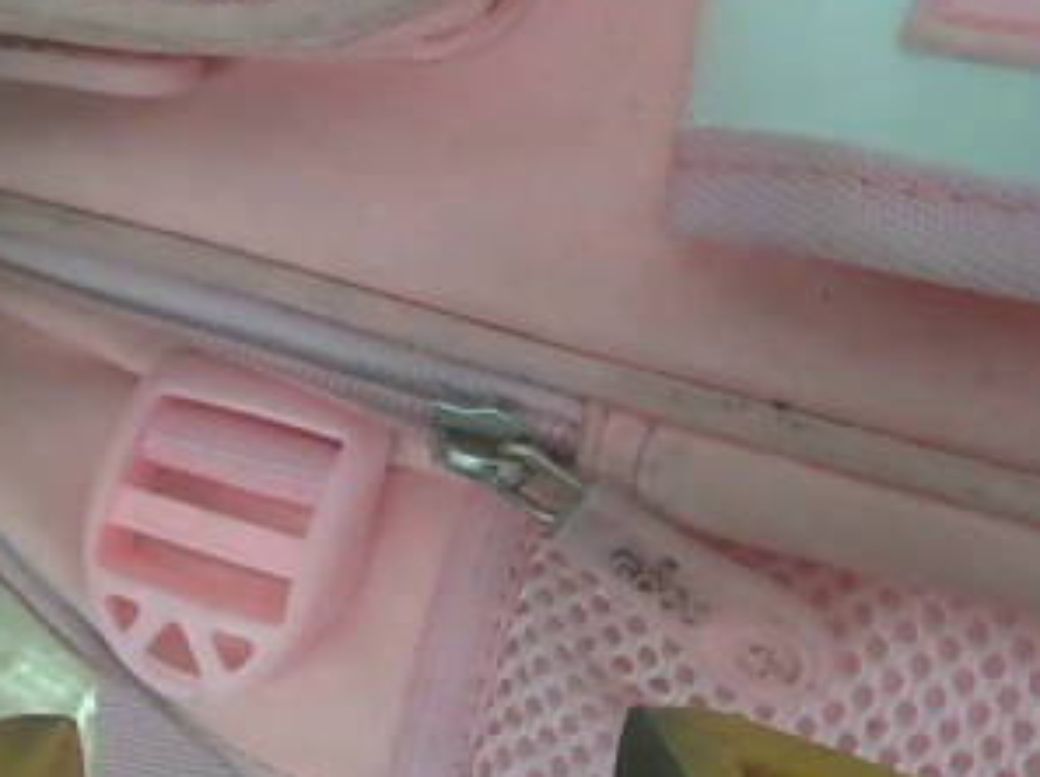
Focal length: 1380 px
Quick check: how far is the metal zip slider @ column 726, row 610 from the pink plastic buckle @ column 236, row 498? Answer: Approximately 5.6 cm.
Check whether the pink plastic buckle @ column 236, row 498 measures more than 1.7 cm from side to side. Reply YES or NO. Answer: YES.
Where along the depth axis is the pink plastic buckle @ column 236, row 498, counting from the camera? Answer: Approximately 15.9 cm.
